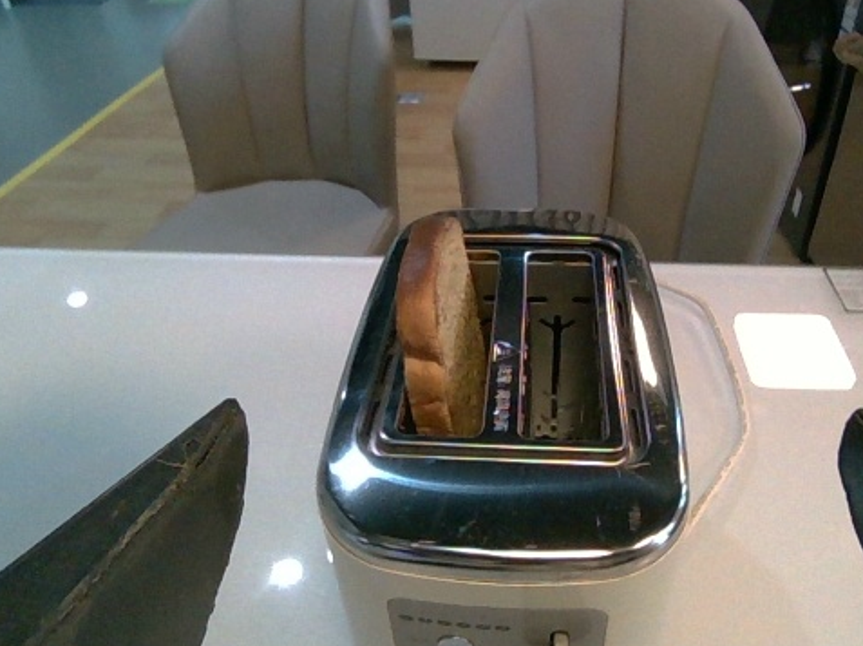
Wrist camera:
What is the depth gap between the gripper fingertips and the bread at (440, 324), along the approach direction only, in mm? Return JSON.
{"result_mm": 197}
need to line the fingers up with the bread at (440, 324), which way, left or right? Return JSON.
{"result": "left"}
